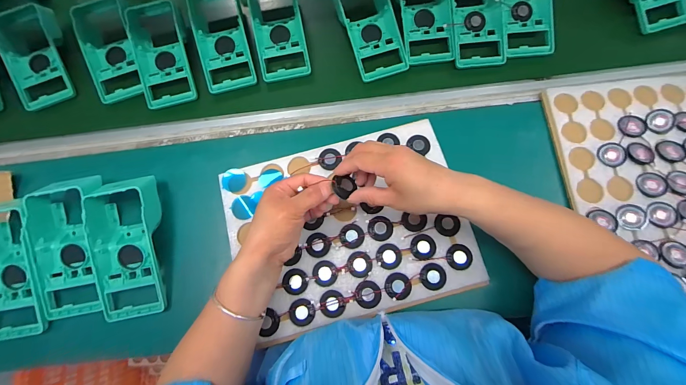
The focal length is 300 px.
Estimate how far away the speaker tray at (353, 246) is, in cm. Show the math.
Edge pixels: (226, 228), (446, 165)
Physical size ≈ 31.7 cm
Size in the image = √((446 - 226)² + (228 - 165)²) = 229 px
Distance from the camera = focal length · physical size / size in the image = 300 · 31.7 / 229 = 41.5 cm
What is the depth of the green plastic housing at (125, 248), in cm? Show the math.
Edge pixels: (117, 181), (144, 316)
Physical size ≈ 18.6 cm
Size in the image = √((144 - 117)² + (316 - 181)²) = 138 px
Distance from the camera = focal length · physical size / size in the image = 300 · 18.6 / 138 = 40.4 cm
